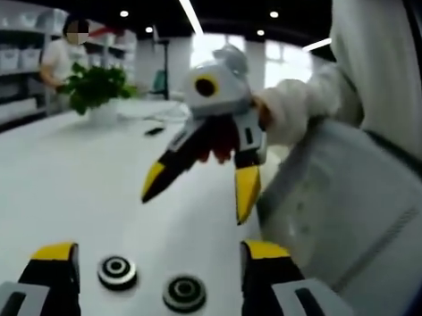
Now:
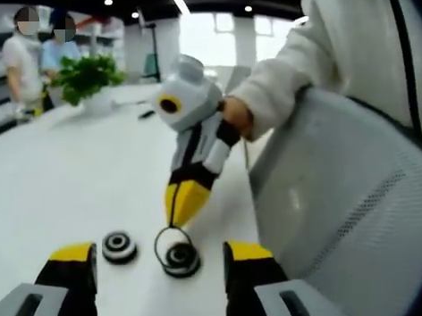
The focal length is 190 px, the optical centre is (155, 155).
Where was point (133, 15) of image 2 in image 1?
[147, 30]
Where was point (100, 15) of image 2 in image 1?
[114, 26]
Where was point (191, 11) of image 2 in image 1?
[205, 31]
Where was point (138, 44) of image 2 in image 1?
[149, 59]
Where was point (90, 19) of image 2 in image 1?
[104, 29]
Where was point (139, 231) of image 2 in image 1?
[139, 257]
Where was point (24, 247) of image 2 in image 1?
[13, 258]
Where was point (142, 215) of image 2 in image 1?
[144, 240]
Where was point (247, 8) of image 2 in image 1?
[259, 32]
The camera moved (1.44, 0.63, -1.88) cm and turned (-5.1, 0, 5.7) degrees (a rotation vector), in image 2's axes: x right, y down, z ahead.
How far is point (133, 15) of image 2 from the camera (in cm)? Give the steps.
In image 1: (147, 30)
Lens distortion: too large to triangulate
Depth by eye ≈ 405.6 cm
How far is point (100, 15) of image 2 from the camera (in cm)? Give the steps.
In image 1: (114, 26)
Lens distortion: too large to triangulate
Depth by eye ≈ 339.6 cm
